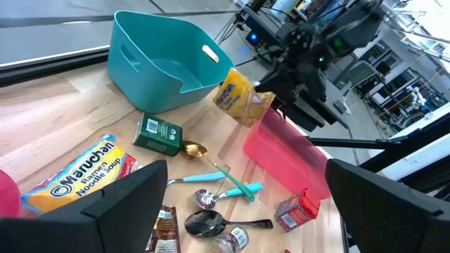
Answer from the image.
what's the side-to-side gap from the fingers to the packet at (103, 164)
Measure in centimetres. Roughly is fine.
left 18 centimetres
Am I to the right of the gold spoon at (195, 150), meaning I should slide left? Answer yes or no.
yes
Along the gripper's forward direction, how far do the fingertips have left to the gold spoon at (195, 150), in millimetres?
approx. 318 millimetres
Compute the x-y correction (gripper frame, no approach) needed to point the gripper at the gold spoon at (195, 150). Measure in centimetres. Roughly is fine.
left 7 centimetres, then down 14 centimetres
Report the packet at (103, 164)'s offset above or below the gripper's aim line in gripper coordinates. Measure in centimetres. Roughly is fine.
down 9 centimetres
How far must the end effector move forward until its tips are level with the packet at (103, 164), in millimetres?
approx. 170 millimetres
